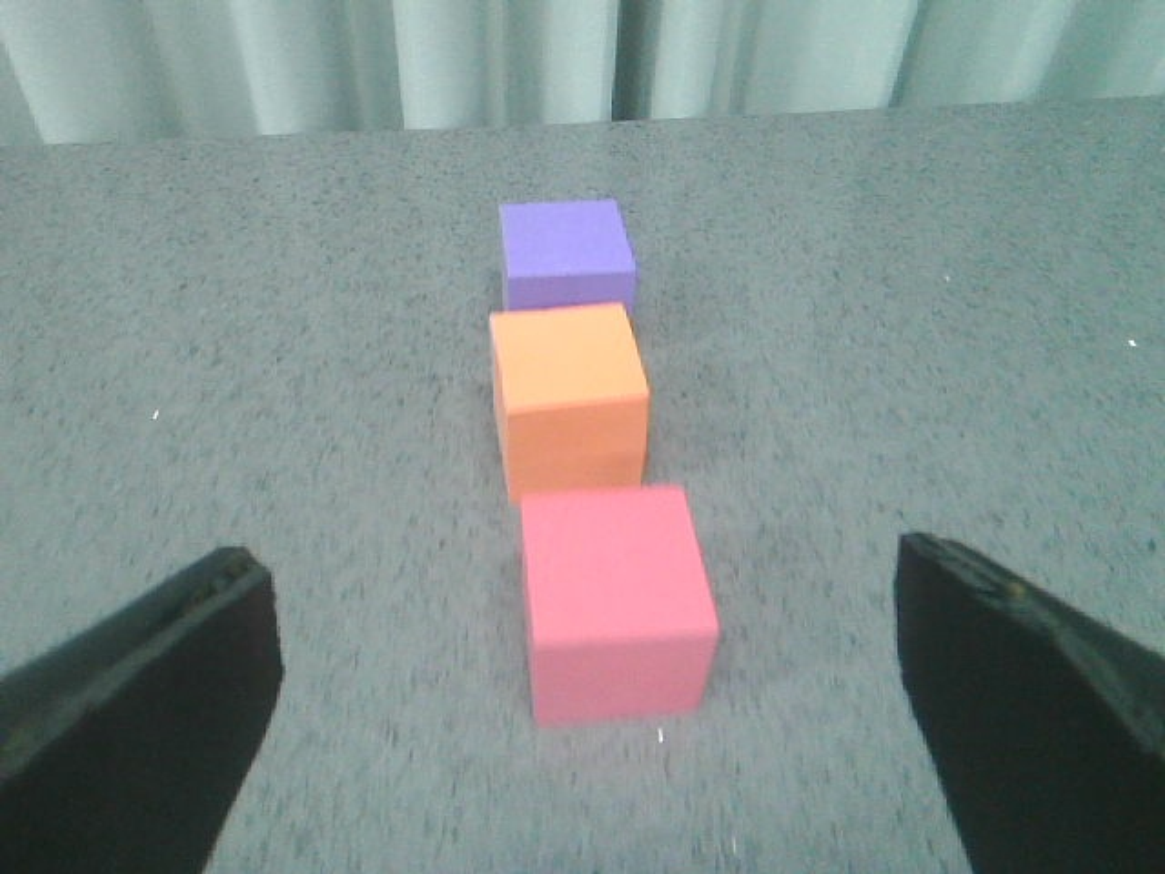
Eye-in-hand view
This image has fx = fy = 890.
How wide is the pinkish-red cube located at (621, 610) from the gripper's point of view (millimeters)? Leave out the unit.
60
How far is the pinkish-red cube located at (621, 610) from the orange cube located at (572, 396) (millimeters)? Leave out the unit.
98
